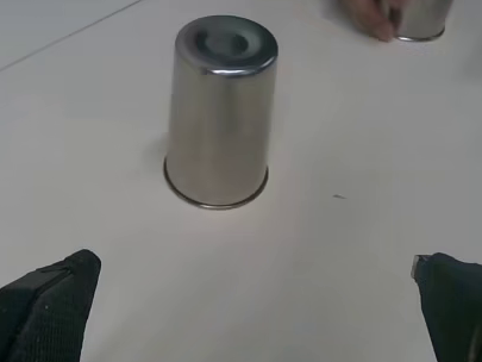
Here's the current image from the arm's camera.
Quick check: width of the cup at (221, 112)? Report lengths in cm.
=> 5.1 centimeters
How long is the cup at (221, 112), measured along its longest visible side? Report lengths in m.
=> 0.097 meters
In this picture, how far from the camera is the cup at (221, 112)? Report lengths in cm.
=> 21.9 centimeters
